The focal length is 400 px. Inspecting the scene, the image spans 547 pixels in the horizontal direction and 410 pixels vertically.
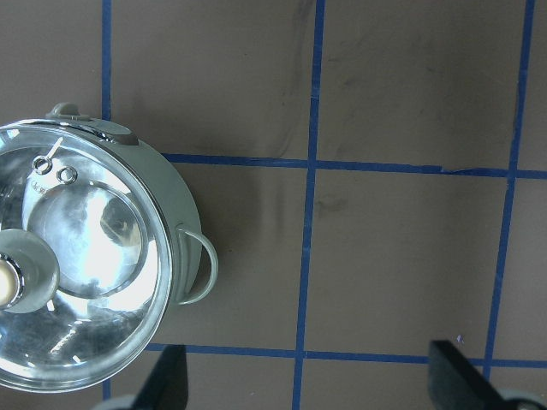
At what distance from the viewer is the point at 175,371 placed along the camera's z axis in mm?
129

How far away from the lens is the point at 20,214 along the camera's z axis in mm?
421

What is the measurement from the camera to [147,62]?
1.481 feet

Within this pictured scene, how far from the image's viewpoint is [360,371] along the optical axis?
49.7 centimetres

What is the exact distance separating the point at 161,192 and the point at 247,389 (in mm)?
294

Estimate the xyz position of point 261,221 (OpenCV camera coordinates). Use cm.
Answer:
(-1.4, 1.9, 47.4)

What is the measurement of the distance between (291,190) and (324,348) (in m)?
0.203

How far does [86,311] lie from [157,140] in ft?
0.658

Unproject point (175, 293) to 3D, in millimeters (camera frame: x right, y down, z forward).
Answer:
(-88, 79, 357)

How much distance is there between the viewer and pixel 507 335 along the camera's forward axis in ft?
1.595

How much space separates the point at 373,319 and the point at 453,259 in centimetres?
12.1

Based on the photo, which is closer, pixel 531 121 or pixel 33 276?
pixel 33 276

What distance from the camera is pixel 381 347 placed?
0.492 metres

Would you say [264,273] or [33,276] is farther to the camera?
[264,273]

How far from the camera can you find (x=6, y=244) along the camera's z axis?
12.04 inches

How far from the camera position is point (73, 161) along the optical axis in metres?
0.381

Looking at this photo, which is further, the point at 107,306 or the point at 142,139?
the point at 142,139

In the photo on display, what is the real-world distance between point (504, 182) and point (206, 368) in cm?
42.7

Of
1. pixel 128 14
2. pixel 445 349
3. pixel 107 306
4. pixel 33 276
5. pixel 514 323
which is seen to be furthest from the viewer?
pixel 514 323

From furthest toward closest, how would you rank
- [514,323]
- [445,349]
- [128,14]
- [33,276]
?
[514,323] > [128,14] > [33,276] > [445,349]

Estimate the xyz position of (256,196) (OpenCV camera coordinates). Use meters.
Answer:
(-0.020, -0.010, 0.469)

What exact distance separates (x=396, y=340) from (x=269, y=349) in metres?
0.159

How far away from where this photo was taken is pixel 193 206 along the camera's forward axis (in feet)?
1.381
